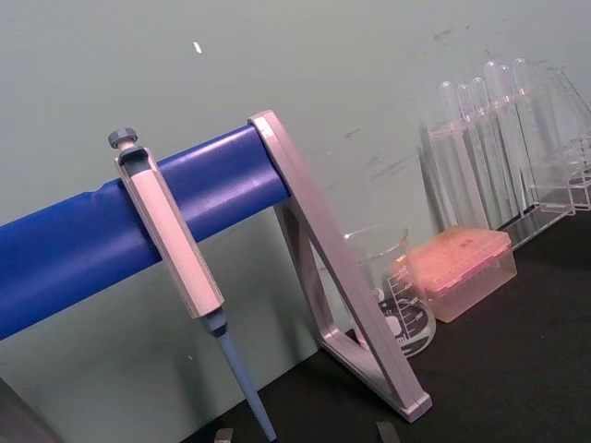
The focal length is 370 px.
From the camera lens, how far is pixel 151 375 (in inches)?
16.43

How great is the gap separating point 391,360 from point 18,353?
36.9 cm

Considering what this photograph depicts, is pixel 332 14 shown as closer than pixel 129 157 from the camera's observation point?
No

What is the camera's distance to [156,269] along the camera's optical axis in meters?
0.41

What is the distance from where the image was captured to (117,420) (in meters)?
0.41

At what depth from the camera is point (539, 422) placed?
0.958ft

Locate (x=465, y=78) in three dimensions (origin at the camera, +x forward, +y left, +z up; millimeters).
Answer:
(570, -266, 216)

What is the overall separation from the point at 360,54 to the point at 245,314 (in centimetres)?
38.0

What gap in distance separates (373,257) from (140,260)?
23.9cm

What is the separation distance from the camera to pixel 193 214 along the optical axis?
0.26 m

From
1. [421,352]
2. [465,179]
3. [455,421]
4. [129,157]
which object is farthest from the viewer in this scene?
[465,179]

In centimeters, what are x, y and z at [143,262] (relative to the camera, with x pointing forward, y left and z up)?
(24.5, 10.4, -3.1)

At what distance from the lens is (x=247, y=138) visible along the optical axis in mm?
282

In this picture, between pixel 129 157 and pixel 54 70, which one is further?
pixel 54 70

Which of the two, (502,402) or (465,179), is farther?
(465,179)

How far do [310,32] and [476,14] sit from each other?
298 mm

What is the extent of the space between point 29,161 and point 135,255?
8.62 inches

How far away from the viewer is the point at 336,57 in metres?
0.48

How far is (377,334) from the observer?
0.31 meters

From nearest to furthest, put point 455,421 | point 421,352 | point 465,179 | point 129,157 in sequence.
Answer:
point 129,157 → point 455,421 → point 421,352 → point 465,179

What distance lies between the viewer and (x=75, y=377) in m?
0.39

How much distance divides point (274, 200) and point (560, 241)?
0.45 m

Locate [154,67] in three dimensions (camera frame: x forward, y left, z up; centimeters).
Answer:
(40.2, 15.8, 16.5)
